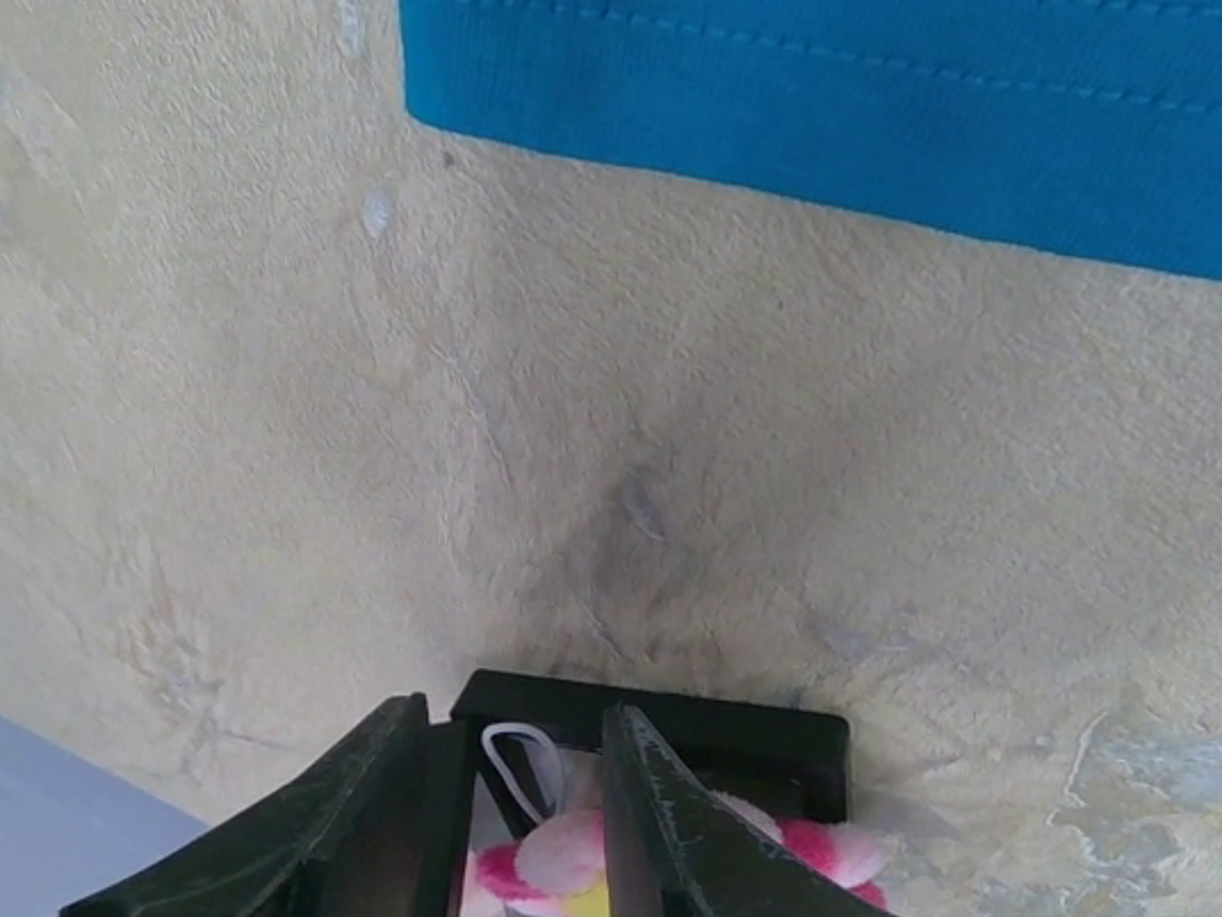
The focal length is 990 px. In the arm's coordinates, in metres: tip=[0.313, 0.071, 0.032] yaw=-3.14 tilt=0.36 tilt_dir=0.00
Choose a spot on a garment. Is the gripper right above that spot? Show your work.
Garment: pixel (1214, 138)
Spot straight below the gripper: (564, 609)
Error right in the image ≈ 0.056 m
Error up in the image ≈ 0.090 m
Image right, in the arm's axes = (cos(yaw), sin(yaw)) = (cos(-3.14), sin(-3.14)) = (-1.000, -0.002)
Image up, in the arm's axes = (-sin(yaw), cos(yaw)) = (0.002, -1.000)
Move = error right × image right + error up × image up = 0.056 × (-1.000, -0.002) + 0.090 × (0.002, -1.000) = (-0.056, -0.090) m
Target = tip + move = (0.313, 0.071) + (-0.056, -0.090) = (0.257, -0.019) m
Distance to move = √((-0.056)² + (-0.090)²) = 0.106 m
Lined up (within 0.02 m)? 0.106 ≥ 0.02, so no
